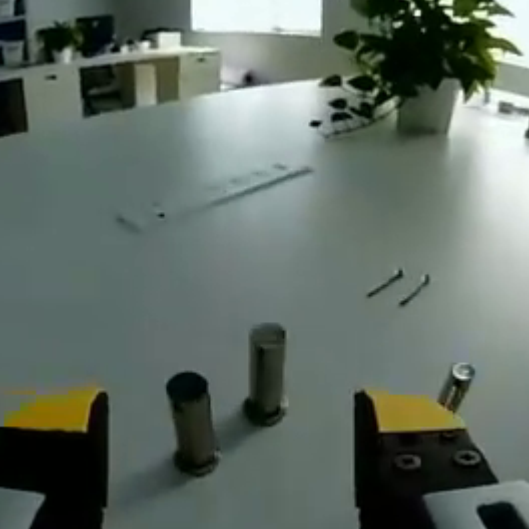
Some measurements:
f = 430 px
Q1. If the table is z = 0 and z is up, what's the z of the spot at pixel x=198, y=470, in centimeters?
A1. 0.0

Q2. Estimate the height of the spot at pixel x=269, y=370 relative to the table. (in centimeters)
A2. 4.6

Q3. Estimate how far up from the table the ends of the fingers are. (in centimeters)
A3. 11.0

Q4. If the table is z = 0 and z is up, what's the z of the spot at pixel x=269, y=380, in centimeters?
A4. 3.8

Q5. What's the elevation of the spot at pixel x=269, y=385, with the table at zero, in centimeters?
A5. 3.4

